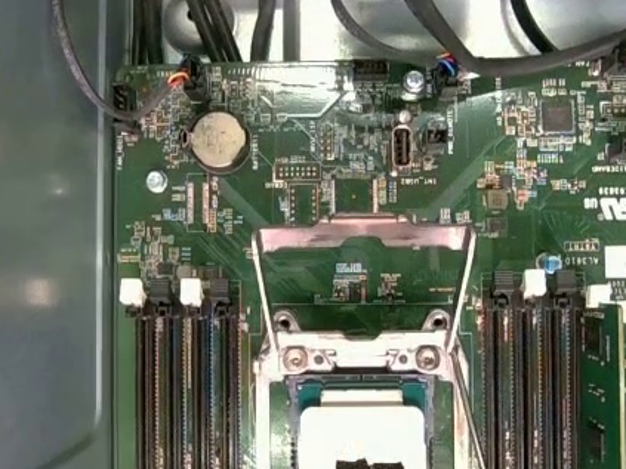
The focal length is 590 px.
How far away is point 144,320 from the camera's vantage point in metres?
0.21

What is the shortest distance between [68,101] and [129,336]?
8.3 centimetres

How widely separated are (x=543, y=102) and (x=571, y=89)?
12mm

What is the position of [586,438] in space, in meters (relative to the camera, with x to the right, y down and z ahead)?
(0.093, 0.069, 0.192)

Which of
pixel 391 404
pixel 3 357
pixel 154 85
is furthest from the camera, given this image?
pixel 154 85

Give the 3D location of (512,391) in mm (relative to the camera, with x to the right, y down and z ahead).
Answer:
(71, 55, 202)

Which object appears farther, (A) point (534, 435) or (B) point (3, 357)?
(A) point (534, 435)

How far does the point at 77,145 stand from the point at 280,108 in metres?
0.07

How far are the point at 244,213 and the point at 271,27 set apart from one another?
7.8cm

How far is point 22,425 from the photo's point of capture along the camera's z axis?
0.526ft

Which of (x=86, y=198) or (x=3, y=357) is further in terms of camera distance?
(x=86, y=198)

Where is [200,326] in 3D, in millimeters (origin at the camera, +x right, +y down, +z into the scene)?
(-40, 33, 209)

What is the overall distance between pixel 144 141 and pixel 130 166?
0.035 feet

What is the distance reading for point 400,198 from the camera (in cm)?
21.2

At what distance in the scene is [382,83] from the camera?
0.21 meters

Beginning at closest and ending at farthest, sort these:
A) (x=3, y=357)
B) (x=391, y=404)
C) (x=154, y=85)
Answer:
(x=3, y=357), (x=391, y=404), (x=154, y=85)

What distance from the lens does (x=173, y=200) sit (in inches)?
8.55

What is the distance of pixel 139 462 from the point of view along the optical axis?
207mm

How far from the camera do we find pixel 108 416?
21.0cm

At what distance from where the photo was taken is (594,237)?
0.21 m

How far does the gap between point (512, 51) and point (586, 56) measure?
3.1cm

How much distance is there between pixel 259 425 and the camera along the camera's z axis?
0.21 metres
